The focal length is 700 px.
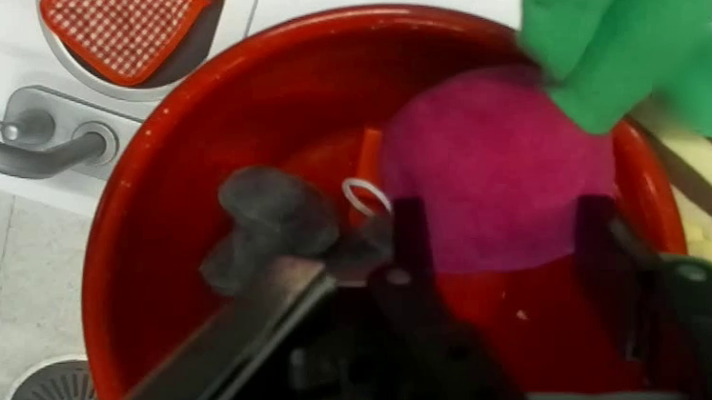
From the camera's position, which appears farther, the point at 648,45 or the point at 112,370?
the point at 112,370

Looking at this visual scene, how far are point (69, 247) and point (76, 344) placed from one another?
0.165 metres

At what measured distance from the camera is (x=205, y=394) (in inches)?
3.78

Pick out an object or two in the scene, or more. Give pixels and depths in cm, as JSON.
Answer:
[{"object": "grey plush", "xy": [274, 218], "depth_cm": 18.7}]

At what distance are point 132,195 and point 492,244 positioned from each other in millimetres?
86

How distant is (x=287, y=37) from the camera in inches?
6.45

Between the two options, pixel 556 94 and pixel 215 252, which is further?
pixel 215 252

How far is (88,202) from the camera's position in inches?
25.04

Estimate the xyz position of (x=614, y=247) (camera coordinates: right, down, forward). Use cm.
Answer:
(5.4, 1.0, 14.6)

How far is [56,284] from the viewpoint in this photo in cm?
115.3

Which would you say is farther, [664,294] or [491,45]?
[491,45]

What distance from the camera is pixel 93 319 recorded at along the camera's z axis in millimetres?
178

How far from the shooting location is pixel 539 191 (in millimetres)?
152

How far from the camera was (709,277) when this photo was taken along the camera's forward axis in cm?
12.3

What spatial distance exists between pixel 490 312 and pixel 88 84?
0.495 meters

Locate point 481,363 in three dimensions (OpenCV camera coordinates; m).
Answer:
(0.017, 0.022, 0.095)

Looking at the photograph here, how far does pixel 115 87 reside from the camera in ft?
2.017

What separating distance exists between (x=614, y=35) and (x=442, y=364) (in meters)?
0.081
